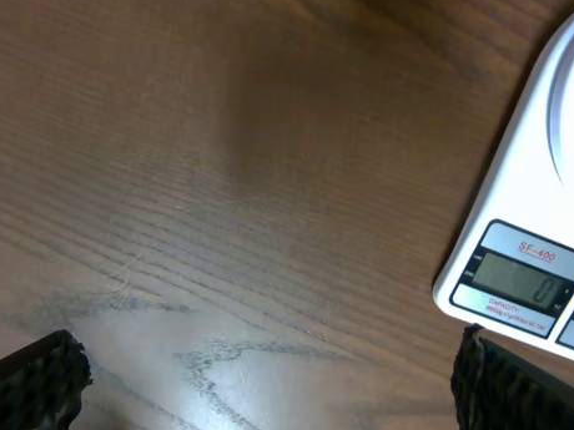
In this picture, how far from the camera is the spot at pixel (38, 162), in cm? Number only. 22.3
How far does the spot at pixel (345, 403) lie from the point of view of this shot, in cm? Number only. 25.5
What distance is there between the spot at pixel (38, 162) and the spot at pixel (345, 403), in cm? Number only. 23.3
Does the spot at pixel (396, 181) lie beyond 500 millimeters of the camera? No.
